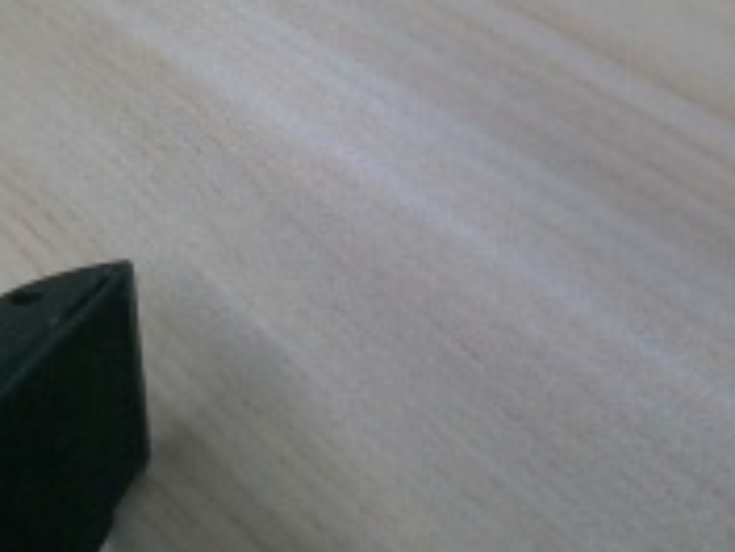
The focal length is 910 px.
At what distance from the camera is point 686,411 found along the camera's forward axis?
9.7cm

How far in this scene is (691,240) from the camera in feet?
0.35

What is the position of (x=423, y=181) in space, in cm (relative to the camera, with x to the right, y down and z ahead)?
(0.7, -1.2, 11.3)

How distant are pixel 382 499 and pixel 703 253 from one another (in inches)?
1.86

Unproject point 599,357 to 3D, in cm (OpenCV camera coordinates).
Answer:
(2.6, 0.9, 10.1)

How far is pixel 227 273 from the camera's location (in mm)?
111

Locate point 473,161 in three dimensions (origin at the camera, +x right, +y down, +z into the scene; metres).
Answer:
(0.014, -0.015, 0.114)

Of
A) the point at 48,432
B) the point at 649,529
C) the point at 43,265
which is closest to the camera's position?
the point at 48,432

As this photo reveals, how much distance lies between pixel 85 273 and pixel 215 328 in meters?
0.03

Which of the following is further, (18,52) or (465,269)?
(18,52)

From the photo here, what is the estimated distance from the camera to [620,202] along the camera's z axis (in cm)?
10.9

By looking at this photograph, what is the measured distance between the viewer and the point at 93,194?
0.12 meters

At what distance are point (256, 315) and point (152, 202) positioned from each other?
21 mm

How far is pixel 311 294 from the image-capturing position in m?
0.11

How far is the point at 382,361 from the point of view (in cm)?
10.4

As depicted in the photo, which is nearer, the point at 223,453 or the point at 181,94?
the point at 223,453

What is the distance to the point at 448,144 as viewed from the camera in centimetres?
11.5

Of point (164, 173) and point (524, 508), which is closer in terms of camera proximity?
point (524, 508)

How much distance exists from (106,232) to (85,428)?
4.5 centimetres

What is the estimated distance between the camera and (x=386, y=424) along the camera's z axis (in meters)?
0.10

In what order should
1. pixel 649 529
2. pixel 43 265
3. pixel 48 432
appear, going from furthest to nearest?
pixel 43 265, pixel 649 529, pixel 48 432

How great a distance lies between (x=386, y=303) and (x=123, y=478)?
0.04 meters

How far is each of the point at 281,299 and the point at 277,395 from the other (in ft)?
0.04
